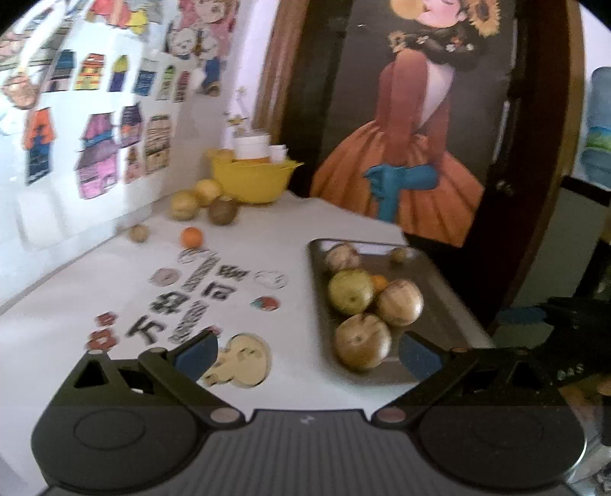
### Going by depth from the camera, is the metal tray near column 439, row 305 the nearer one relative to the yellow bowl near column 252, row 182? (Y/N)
Y

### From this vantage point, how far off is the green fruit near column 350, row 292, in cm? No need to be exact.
29 cm

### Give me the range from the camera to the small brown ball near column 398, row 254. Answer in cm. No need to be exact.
45 cm

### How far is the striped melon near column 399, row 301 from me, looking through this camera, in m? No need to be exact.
0.29 m

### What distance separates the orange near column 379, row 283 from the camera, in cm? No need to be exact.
33 cm

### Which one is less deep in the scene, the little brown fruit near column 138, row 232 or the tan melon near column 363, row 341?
the tan melon

